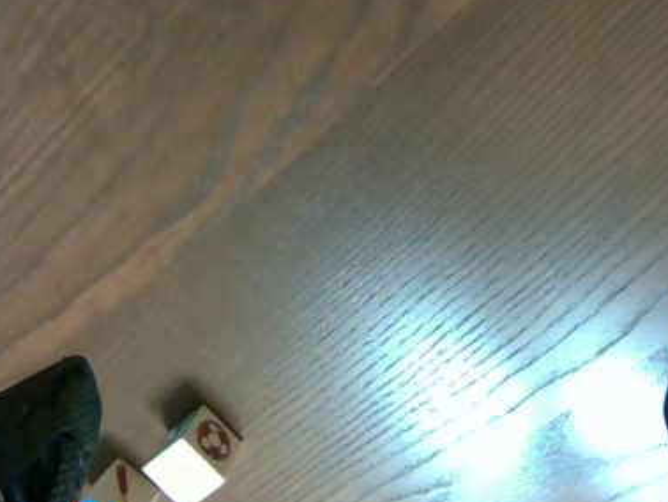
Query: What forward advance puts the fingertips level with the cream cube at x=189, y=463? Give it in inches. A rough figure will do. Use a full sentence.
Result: The approach depth from the fingertips to the cream cube at x=189, y=463 is about 5 inches.
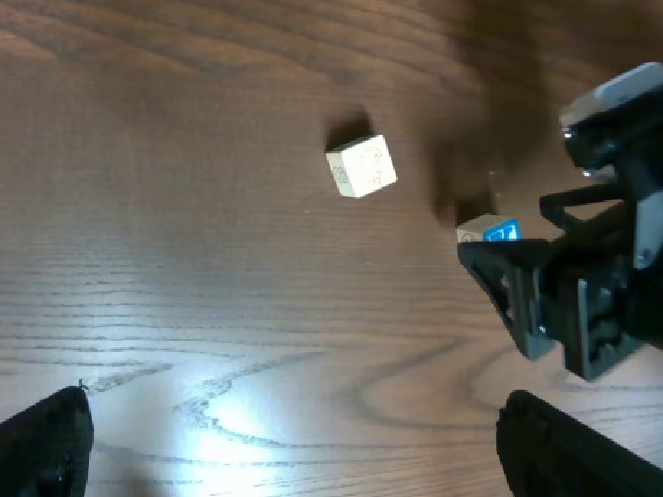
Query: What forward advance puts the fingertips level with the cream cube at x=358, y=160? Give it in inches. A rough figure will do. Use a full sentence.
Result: The approach depth from the fingertips to the cream cube at x=358, y=160 is about 8 inches.
